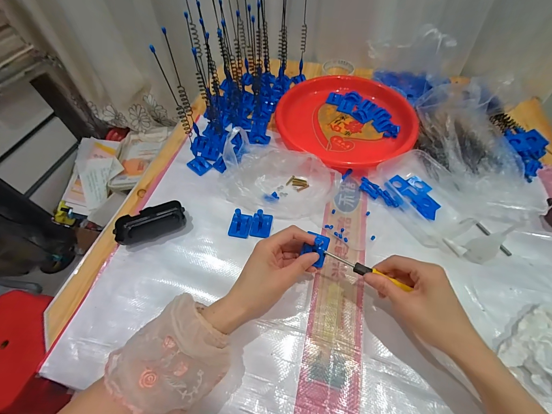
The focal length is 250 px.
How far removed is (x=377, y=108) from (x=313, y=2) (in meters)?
0.336

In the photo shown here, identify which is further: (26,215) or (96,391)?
(26,215)

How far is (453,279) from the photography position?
1.272 ft

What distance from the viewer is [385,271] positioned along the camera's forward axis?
328mm

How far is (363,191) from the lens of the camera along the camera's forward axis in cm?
48.1

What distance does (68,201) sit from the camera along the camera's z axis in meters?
1.024

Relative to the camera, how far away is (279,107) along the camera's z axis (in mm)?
580

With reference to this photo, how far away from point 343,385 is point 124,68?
3.772ft

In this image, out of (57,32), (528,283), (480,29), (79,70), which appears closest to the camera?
(528,283)

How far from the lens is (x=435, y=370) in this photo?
1.062ft

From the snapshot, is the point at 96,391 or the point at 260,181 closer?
the point at 96,391

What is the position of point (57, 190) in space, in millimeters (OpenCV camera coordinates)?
(-895, -69, 1040)

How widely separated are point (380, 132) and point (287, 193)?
274mm

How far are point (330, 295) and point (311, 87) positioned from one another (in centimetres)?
46.1

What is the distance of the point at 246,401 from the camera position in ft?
1.010

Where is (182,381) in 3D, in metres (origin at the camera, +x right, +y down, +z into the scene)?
(-0.099, 0.185, 0.269)

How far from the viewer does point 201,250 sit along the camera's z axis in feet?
1.392

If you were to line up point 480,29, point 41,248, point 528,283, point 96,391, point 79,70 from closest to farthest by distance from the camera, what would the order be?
point 96,391 < point 528,283 < point 480,29 < point 79,70 < point 41,248

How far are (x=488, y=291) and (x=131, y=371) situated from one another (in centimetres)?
48.6

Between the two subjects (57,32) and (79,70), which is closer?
(57,32)

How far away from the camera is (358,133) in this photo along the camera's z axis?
0.566 m

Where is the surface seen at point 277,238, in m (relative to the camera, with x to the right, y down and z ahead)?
(0.002, 0.040, 0.326)

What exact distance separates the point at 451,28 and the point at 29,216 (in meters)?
1.607
